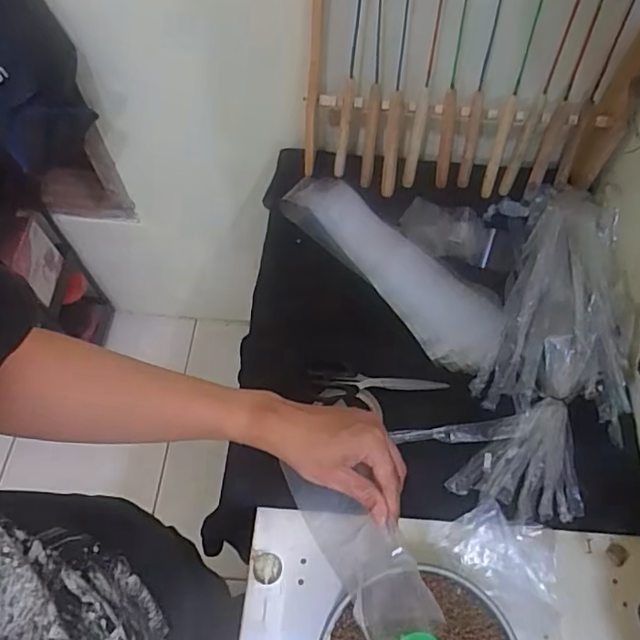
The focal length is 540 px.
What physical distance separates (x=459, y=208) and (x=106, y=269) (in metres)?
0.894

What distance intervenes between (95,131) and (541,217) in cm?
76.6

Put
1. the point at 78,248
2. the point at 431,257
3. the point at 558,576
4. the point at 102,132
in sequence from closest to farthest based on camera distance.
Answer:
the point at 558,576 → the point at 431,257 → the point at 102,132 → the point at 78,248

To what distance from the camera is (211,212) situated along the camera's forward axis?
3.754 ft

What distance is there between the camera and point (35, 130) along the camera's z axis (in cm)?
82.9

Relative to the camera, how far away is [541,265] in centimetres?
79.0

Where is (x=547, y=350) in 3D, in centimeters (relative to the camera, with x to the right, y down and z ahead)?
(31.0, 4.1, 72.3)

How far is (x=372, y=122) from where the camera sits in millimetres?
891

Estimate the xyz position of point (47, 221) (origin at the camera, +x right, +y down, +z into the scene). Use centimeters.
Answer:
(-58.9, -21.5, 119.8)

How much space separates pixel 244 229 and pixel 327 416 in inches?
31.01

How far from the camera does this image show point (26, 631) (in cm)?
29.2

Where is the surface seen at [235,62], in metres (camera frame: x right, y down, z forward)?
(-0.122, -0.374, 0.790)

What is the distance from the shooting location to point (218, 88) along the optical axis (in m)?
0.848

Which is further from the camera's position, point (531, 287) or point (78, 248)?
point (78, 248)

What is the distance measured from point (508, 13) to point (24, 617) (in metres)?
0.847

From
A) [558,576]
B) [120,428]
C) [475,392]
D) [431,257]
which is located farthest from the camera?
[431,257]

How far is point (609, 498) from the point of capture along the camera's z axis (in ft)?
2.217

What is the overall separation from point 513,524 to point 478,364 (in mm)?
211

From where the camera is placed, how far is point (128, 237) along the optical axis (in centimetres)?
124.3

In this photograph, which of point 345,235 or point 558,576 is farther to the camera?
point 345,235

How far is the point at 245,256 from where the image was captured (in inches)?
50.48

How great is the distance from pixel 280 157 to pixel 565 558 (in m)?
0.766
